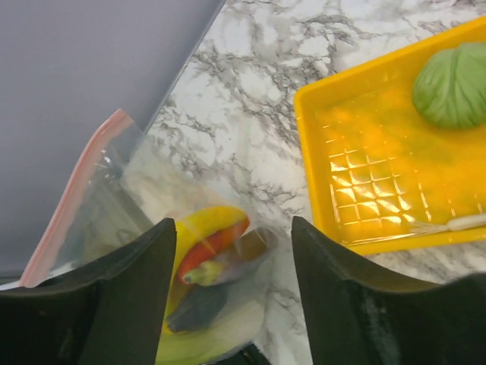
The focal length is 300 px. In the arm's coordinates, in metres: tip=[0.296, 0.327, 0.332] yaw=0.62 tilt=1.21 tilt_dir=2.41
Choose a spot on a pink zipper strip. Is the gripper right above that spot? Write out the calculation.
Pink zipper strip: pixel (42, 260)
Where the gripper would land: (355, 253)
Gap right in the image: about -0.176 m
Gap up in the image: about -0.014 m
Image right, in the arm's axes = (cos(yaw), sin(yaw)) = (cos(0.62), sin(0.62)) = (0.814, 0.581)
Image up, in the arm's axes = (-sin(yaw), cos(yaw)) = (-0.581, 0.814)
Move = gap right * image right + gap up * image up = -0.176 * (0.814, 0.581) + (-0.014) * (-0.581, 0.814) = (-0.135, -0.114) m
Target = tip + move = (0.296, 0.327) + (-0.135, -0.114) = (0.161, 0.213) m
Distance to move = sqrt((-0.135)^2 + (-0.114)^2) = 0.177 m
Lined up (within 0.02 m)? 0.177 >= 0.02, so no
